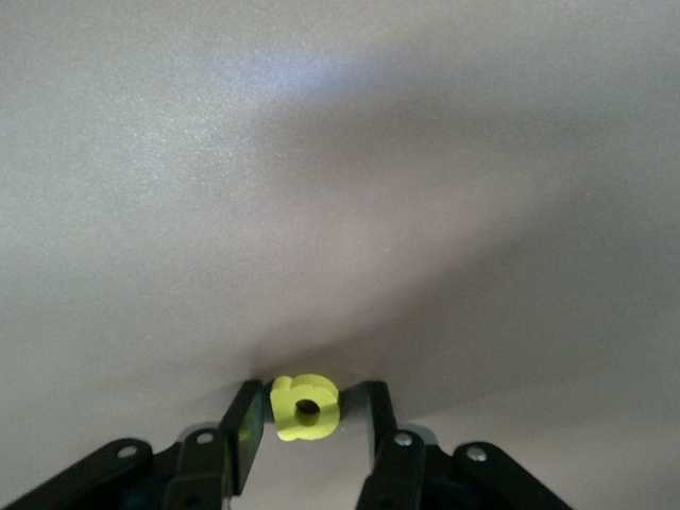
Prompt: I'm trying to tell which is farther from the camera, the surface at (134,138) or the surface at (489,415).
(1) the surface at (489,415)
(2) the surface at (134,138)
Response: (1) the surface at (489,415)

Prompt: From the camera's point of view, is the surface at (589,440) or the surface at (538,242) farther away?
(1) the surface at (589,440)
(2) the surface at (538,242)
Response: (1) the surface at (589,440)

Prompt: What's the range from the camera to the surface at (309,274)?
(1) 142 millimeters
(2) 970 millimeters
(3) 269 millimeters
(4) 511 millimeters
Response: (1) 142 millimeters

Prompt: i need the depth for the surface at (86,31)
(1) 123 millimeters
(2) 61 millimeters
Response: (1) 123 millimeters

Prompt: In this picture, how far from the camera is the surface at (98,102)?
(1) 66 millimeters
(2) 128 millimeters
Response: (2) 128 millimeters

